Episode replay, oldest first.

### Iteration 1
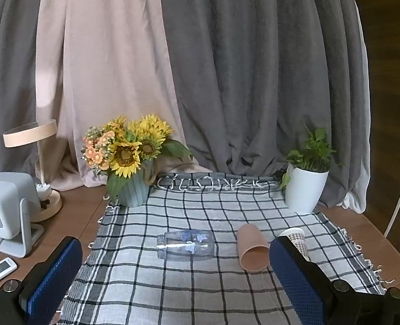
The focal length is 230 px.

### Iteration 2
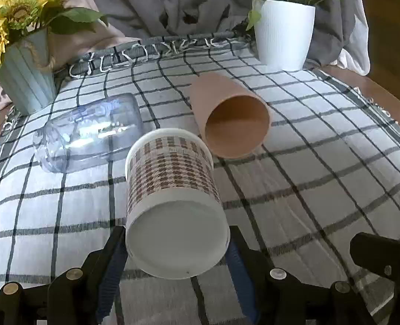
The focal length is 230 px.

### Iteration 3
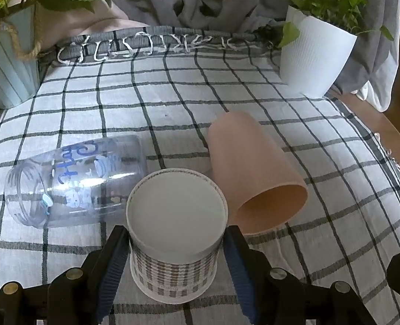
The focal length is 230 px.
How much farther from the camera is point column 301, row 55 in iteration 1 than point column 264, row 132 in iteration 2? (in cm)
41.0 cm
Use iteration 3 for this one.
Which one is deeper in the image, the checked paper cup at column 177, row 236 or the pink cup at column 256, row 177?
the pink cup
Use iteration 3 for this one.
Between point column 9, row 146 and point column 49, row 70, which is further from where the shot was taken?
point column 49, row 70
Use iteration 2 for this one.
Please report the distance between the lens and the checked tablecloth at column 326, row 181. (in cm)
around 21.6 cm
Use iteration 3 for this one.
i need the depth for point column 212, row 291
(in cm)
around 16.4 cm
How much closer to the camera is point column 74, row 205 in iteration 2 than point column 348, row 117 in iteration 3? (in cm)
16.6 cm
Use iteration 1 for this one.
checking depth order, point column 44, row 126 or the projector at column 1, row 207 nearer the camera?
the projector at column 1, row 207
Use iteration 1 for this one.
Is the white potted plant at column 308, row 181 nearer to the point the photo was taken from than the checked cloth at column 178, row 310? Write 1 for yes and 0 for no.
0
